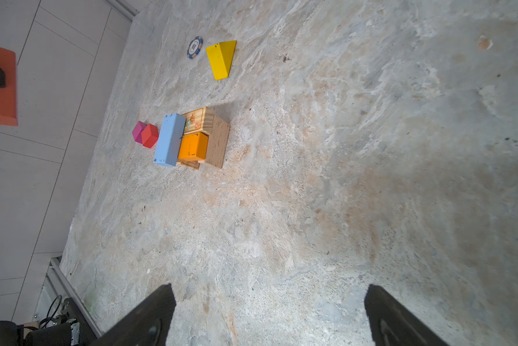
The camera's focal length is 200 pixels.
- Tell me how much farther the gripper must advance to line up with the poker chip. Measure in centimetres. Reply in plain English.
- The forward distance from the fingertips along the gripper's axis to the poker chip is 36.9 centimetres.
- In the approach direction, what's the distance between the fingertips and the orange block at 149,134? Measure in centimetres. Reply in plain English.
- In the pointing direction, the distance still to close between the jaws and the orange block at 149,134 is 30.4 centimetres.
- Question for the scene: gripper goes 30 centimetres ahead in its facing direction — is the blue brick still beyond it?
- No.
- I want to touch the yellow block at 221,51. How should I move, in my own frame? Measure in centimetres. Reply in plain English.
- To land the fingertips on the yellow block at 221,51, translate the gripper 6.3 centimetres left, 12.2 centimetres up and 26.8 centimetres forward.
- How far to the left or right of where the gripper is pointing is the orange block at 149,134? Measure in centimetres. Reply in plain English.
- Lining my fingers up with the orange block at 149,134 takes a sideways move of 21.5 centimetres left.
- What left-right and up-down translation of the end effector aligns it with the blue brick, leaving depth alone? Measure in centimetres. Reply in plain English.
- To point right at the blue brick, I need to shift 11.3 centimetres left and 4.1 centimetres up.
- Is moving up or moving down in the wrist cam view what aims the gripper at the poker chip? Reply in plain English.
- To point right at the poker chip, the image-frame shift for the gripper is up.
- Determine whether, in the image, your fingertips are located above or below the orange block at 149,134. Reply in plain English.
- In the image, the fingertips are below the orange block at 149,134.
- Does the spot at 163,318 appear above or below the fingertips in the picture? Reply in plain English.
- In the picture, the spot at 163,318 is below the fingertips.
